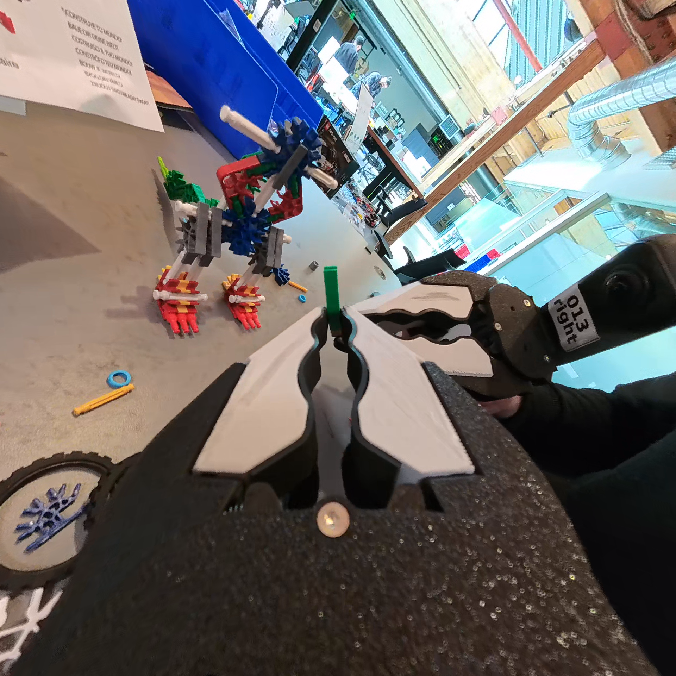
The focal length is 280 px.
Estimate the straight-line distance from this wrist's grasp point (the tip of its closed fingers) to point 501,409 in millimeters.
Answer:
187

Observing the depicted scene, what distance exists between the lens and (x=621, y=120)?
128.69 inches

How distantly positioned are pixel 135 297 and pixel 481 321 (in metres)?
0.23

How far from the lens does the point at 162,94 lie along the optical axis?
0.30 metres

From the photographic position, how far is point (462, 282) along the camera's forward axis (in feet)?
0.66

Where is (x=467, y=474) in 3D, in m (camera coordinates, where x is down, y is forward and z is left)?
(0.030, 0.063, -0.029)

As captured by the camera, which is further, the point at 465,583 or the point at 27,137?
the point at 27,137

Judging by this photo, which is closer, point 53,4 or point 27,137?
point 53,4

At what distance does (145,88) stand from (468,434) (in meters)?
0.21

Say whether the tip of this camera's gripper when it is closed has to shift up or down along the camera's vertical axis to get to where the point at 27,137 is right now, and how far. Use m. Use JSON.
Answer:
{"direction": "up", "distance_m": 0.118}

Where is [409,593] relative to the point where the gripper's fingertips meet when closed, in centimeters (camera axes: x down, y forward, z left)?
(5.4, -10.9, -1.1)

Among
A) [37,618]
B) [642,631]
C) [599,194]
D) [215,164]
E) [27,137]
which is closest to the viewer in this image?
[37,618]

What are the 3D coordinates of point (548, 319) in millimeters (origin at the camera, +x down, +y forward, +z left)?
(-14, 209, -155)

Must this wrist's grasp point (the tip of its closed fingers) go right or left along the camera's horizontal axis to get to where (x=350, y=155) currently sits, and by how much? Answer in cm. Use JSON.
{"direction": "right", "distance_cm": 7.2}

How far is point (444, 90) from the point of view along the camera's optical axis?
4.95m

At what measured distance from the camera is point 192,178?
0.967 feet

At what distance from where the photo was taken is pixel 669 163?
2.77 m

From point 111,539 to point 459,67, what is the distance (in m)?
6.70

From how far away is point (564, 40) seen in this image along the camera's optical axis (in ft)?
10.40

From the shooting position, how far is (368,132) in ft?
8.20

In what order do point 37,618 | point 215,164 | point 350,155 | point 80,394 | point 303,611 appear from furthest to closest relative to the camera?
1. point 350,155
2. point 215,164
3. point 80,394
4. point 37,618
5. point 303,611

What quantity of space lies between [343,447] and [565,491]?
0.22 m

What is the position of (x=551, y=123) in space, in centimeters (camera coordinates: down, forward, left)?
(-341.3, 451.8, -339.6)

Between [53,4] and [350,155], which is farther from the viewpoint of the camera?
[350,155]

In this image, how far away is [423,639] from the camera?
0.04 m

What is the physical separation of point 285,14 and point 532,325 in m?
3.52

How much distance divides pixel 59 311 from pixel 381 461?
182 mm
